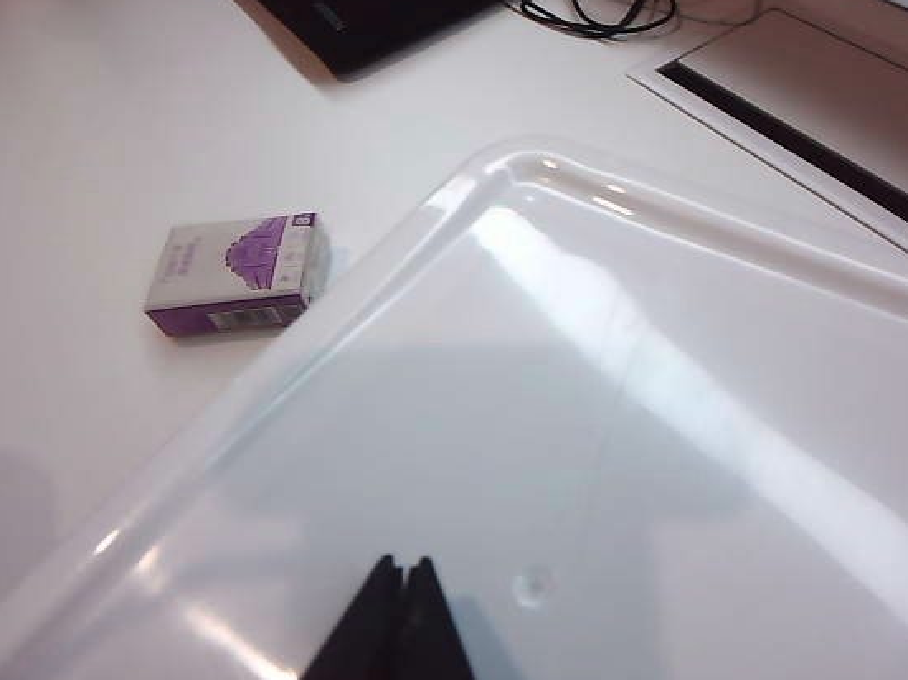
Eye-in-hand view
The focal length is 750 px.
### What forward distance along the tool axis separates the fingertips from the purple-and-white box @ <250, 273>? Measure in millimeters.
about 235 millimeters

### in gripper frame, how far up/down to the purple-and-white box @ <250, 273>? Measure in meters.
down: 0.09 meters

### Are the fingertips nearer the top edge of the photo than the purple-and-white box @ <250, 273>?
no

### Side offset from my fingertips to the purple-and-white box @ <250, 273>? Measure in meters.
left: 0.10 meters

